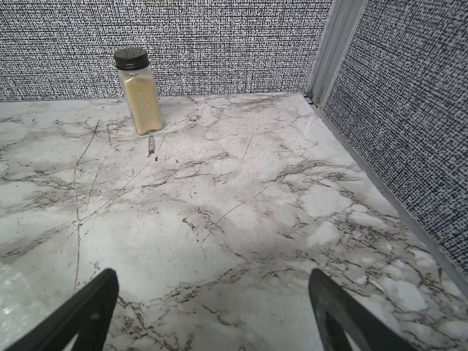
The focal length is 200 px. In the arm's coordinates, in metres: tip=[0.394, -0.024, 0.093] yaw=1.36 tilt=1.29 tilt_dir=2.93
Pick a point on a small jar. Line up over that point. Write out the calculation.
Small jar: at (137, 81)
Spot straight below the gripper: (214, 326)
Gap right in the picture: about -0.103 m
Gap up in the picture: about 0.229 m
Picture right, in the arm's axes = (cos(yaw), sin(yaw)) = (cos(1.36), sin(1.36)) = (0.209, 0.978)
Picture up, in the arm's axes = (-sin(yaw), cos(yaw)) = (-0.978, 0.209)
Move = gap right * picture right + gap up * picture up = -0.103 * (0.209, 0.978) + 0.229 * (-0.978, 0.209) = (-0.245, -0.053) m
Goal = tip + move = (0.394, -0.024) + (-0.245, -0.053) = (0.149, -0.077) m
Length of the move = sqrt((-0.245)^2 + (-0.053)^2) = 0.251 m
Lined up to begin with (within 0.02 m)? 0.251 >= 0.02, so no
